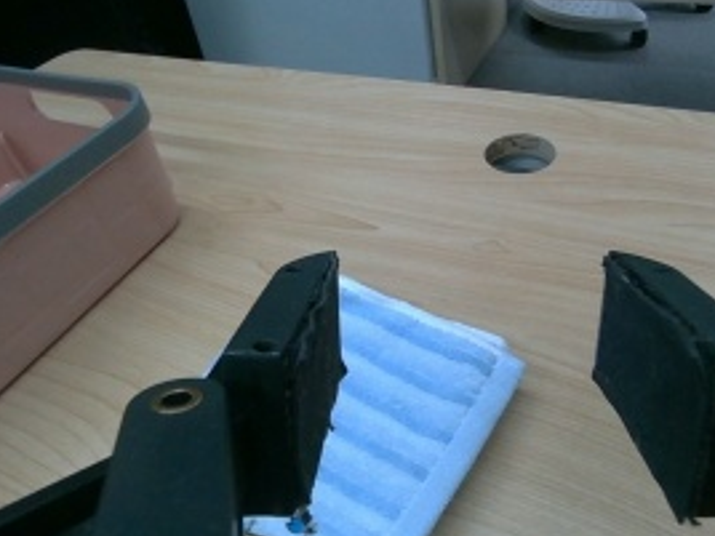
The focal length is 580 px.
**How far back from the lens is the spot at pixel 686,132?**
It's 38.0 centimetres away.

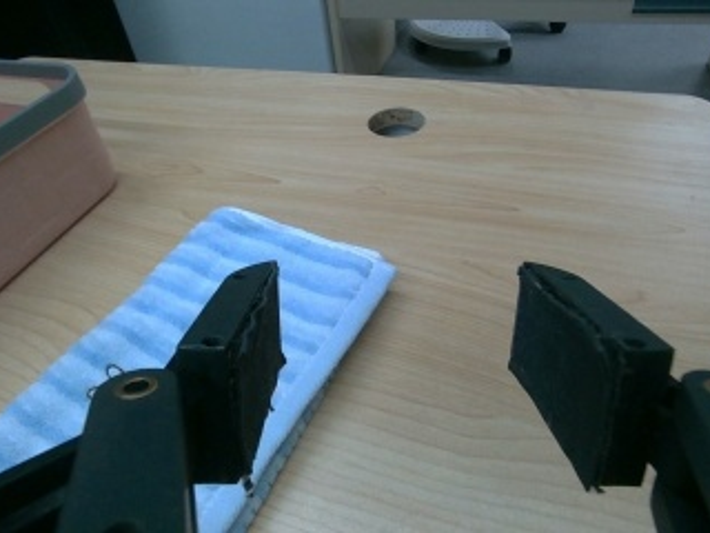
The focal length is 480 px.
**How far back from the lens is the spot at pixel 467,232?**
It's 30.8 centimetres away.

